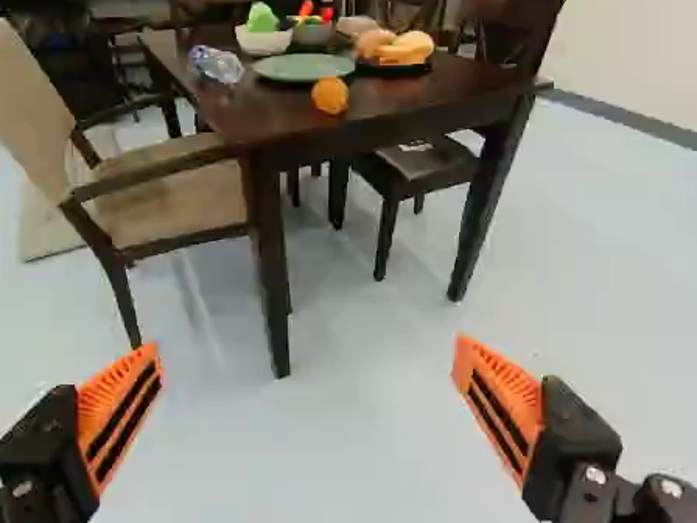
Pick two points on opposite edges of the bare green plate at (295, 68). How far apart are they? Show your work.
True span ≈ 25.2 cm
Edge pixels: (252, 68), (355, 68)
Apparent span = 355 - 252 = 103 px
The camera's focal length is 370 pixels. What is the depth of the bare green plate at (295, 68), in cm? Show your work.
Depth = focal length * true span / apparent span = 370 * 25.2 / 103 = 90.5 cm
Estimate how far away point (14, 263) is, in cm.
142.7
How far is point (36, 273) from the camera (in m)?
1.385
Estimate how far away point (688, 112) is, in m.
2.326
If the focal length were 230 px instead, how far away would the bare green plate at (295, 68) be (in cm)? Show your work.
Depth = focal length * true span / apparent span = 230 * 25.2 / 103 = 56.3 cm
